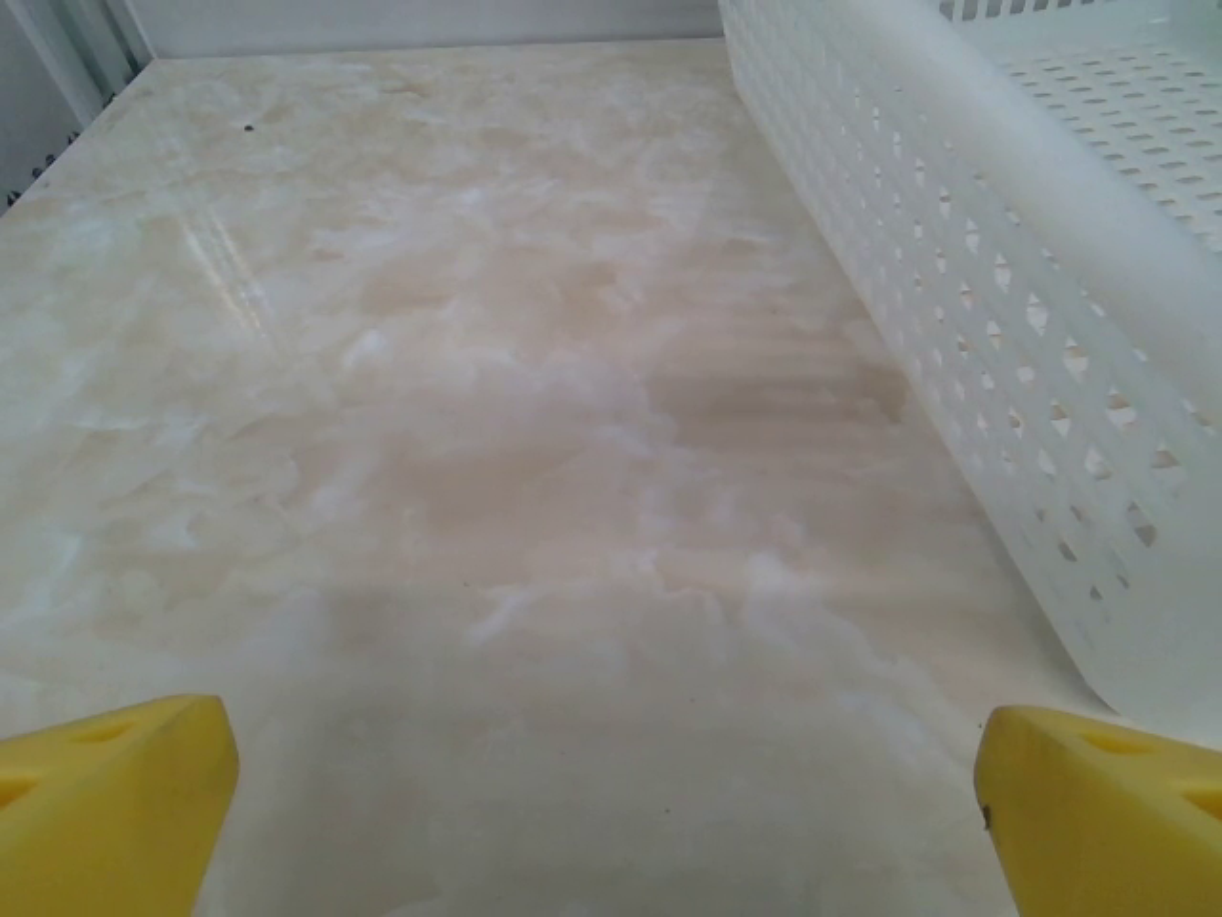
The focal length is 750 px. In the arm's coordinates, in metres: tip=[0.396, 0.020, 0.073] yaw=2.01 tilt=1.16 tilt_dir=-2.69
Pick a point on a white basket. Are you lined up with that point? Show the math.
White basket: at (1003, 163)
Going straight down, the gripper lands at: (613, 858)
Offset right in the picture ≈ 0.051 m
Offset up in the picture ≈ 0.055 m
Picture right, in the arm's axes = (cos(yaw), sin(yaw)) = (cos(2.01), sin(2.01)) = (-0.425, 0.905)
Picture up, in the arm's axes = (-sin(yaw), cos(yaw)) = (-0.905, -0.425)
Move = offset right × picture right + offset up × picture up = 0.051 × (-0.425, 0.905) + 0.055 × (-0.905, -0.425) = (-0.071, 0.023) m
Target = tip + move = (0.396, 0.020) + (-0.071, 0.023) = (0.325, 0.043) m
Length of the move = √((-0.071)² + 0.023²) = 0.075 m
Lined up (within 0.02 m)? 0.075 ≥ 0.02, so no
